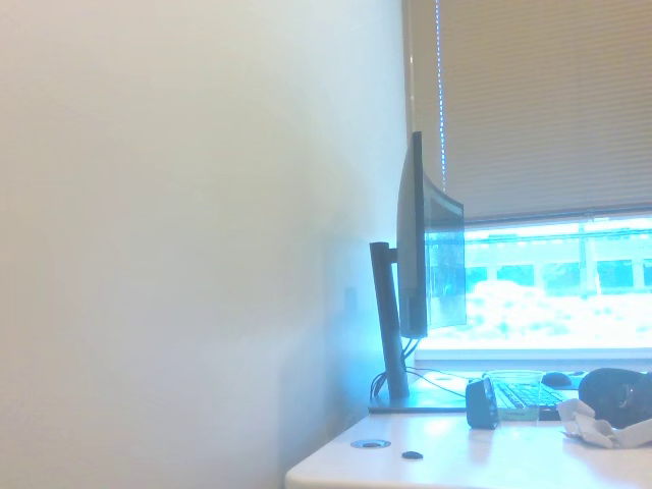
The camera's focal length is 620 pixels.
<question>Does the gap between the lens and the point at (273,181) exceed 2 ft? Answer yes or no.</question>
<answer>Yes</answer>
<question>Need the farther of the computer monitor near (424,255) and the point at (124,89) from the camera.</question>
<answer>computer monitor near (424,255)</answer>
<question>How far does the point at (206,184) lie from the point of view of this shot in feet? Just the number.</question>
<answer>3.0</answer>
